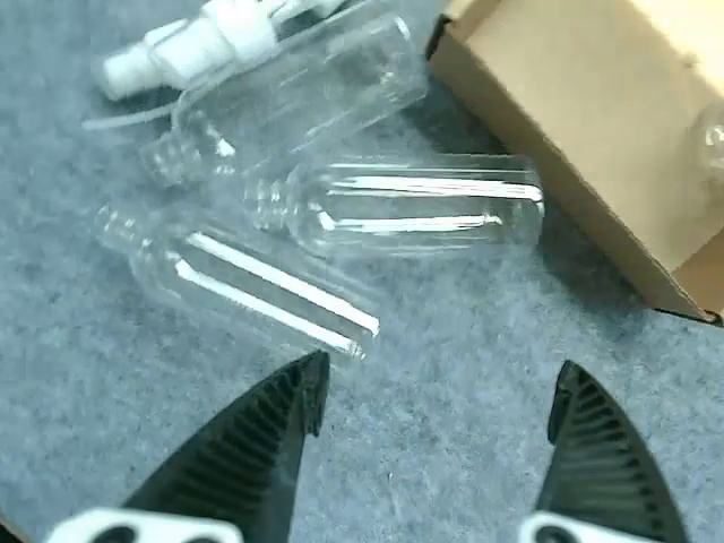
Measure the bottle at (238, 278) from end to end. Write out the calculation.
Real span ≈ 12.6 cm
Edge pixels: (97, 217), (374, 337)
Apparent span = sqrt((374 - 97)^2 + (337 - 217)^2) = 302 px
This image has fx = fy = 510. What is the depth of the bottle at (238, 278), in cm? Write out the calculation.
Distance from the camera = focal length * real span / apparent span = 510 * 12.6 / 302 = 21.3 cm
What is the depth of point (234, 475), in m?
0.084
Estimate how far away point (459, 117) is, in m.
0.221
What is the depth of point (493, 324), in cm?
22.5
